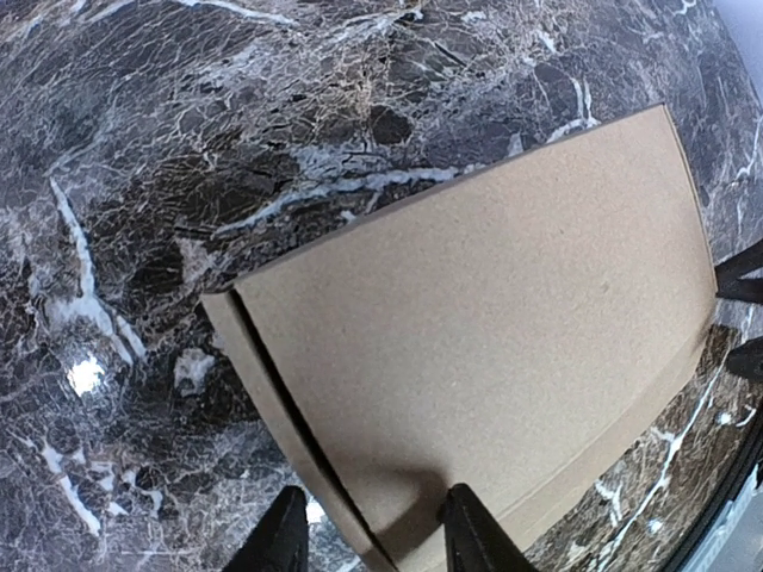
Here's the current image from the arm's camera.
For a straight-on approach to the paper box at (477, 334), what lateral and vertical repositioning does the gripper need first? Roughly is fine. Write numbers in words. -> Right by twenty-three millimetres, up by thirty-eight millimetres
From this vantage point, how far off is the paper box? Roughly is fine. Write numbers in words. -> Ninety-four millimetres
